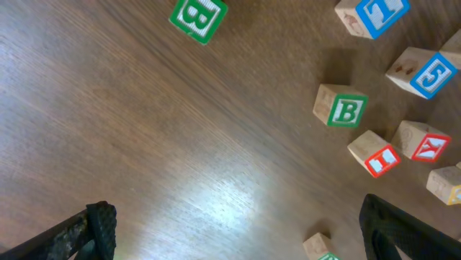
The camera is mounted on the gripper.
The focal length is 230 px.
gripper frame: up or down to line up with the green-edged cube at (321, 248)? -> Down.
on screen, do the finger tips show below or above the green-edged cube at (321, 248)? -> Above.
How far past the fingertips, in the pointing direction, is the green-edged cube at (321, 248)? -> 136 millimeters.
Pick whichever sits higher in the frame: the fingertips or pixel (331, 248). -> The fingertips.
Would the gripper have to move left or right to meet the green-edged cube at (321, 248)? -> Right.
